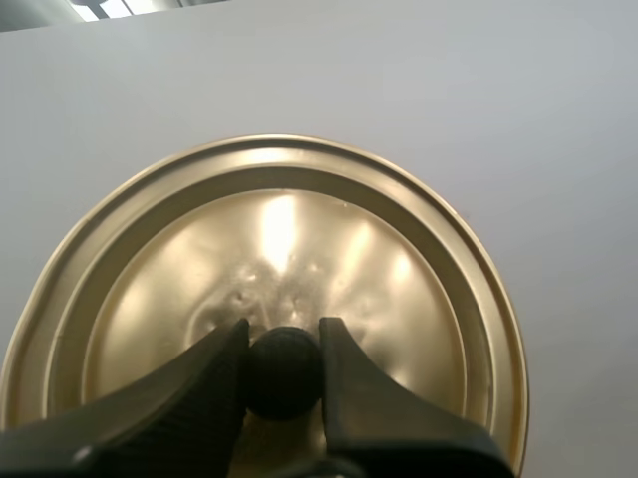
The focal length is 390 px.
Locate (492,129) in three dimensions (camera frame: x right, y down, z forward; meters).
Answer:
(0.175, -0.114, 0.404)

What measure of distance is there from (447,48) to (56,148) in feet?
1.328

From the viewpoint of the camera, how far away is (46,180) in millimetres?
375

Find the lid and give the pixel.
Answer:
(399,300)

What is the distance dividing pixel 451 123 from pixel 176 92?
281 mm

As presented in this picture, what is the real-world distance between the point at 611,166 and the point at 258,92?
1.261 ft

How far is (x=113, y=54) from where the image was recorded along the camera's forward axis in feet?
1.266

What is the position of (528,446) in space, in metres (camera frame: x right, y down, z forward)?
(0.224, 0.231, 0.424)

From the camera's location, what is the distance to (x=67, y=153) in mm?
376

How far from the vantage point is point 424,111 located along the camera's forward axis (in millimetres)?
399

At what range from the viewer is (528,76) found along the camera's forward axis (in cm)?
40.3

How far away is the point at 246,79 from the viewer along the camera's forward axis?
1.279ft

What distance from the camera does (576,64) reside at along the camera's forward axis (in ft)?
1.329

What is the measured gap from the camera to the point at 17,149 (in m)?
0.374

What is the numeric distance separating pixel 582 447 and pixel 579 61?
422 millimetres
